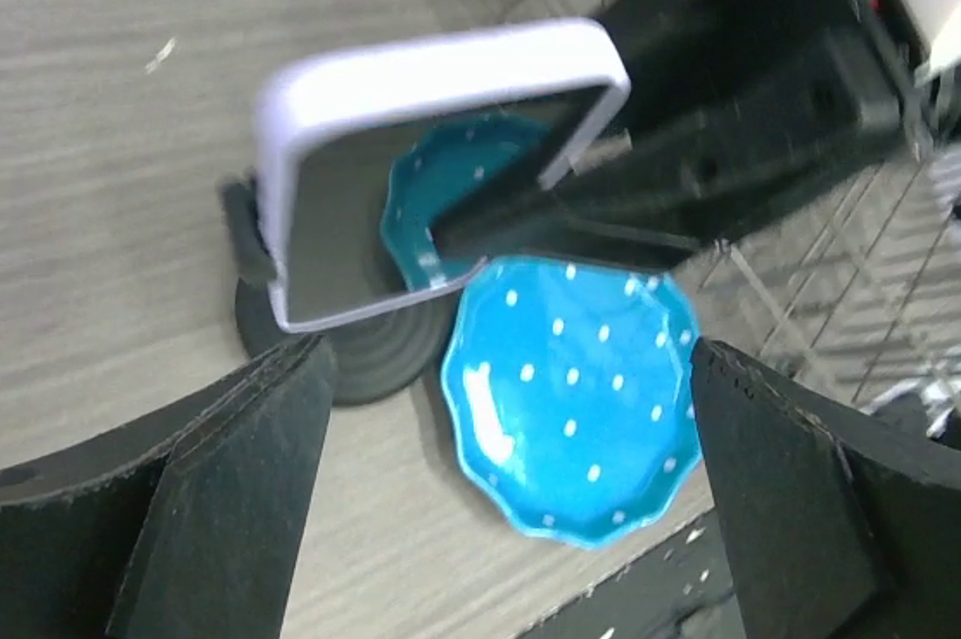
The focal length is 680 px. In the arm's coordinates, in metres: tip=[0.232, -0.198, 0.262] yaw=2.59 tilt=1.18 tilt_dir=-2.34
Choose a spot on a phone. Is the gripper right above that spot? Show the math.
Phone: at (339, 114)
Where the gripper would land: (297, 405)
Error right in the picture: about -0.044 m (measured parallel to the ground, though from here the point appears right of the landing spot)
Error up in the picture: about 0.037 m
Picture right, in the arm's axes = (cos(yaw), sin(yaw)) = (cos(2.59), sin(2.59)) = (-0.852, 0.524)
Picture up, in the arm's axes = (-sin(yaw), cos(yaw)) = (-0.524, -0.852)
Move = error right * picture right + error up * picture up = -0.044 * (-0.852, 0.524) + 0.037 * (-0.524, -0.852) = (0.018, -0.055) m
New position = tip + move = (0.232, -0.198) + (0.018, -0.055) = (0.250, -0.253) m
Length of the move = sqrt(0.018^2 + (-0.055)^2) = 0.058 m
Lined up (within 0.02 m)? 0.058 >= 0.02, so no
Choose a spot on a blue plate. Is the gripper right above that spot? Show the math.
Blue plate: at (566, 370)
Where the gripper would land: (297, 405)
Error right in the picture: about 0.162 m
Error up in the picture: about 0.025 m
Picture right, in the arm's axes = (cos(yaw), sin(yaw)) = (cos(2.59), sin(2.59)) = (-0.852, 0.524)
Picture up, in the arm's axes = (-sin(yaw), cos(yaw)) = (-0.524, -0.852)
Move = error right * picture right + error up * picture up = 0.162 * (-0.852, 0.524) + 0.025 * (-0.524, -0.852) = (-0.151, 0.064) m
New position = tip + move = (0.232, -0.198) + (-0.151, 0.064) = (0.081, -0.134) m
Length of the move = sqrt((-0.151)^2 + 0.064^2) = 0.164 m
Lined up (within 0.02 m)? 0.164 >= 0.02, so no
